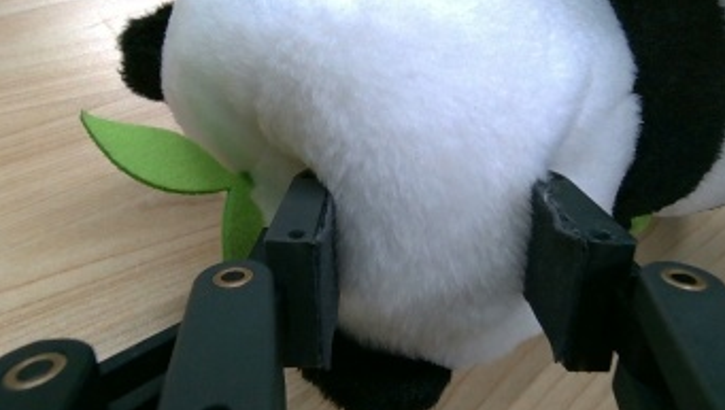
How far away does the surface at x=466, y=268 sit from the point where this was shot?
A. 0.085m
B. 0.051m
Answer: A. 0.085m
Which sits further from the lens, the surface at x=462, y=58 or the surface at x=290, y=389?
A. the surface at x=290, y=389
B. the surface at x=462, y=58
Answer: A. the surface at x=290, y=389
How far is the surface at x=543, y=126 to the surface at x=366, y=226?
A. 0.019m
B. 0.071m
C. 0.137m
D. 0.037m
Answer: D. 0.037m
Need depth of the surface at x=392, y=200 from the camera.
A. 0.029m
B. 0.049m
C. 0.136m
D. 0.081m
Answer: D. 0.081m
Depth to the surface at x=543, y=126, please.
A. 0.083m
B. 0.056m
Answer: A. 0.083m
If I drew a straight line from the surface at x=475, y=338 to the surface at x=392, y=200, how long would it be?
A. 0.063m
B. 0.011m
C. 0.035m
D. 0.019m
Answer: C. 0.035m
What depth does the camera see the surface at x=366, y=226 at?
A. 0.045m
B. 0.084m
Answer: B. 0.084m
What's the as-the-crow-flies distance from the surface at x=466, y=268 to the surface at x=290, y=389?
A. 0.081m
B. 0.152m
C. 0.284m
D. 0.043m
Answer: A. 0.081m
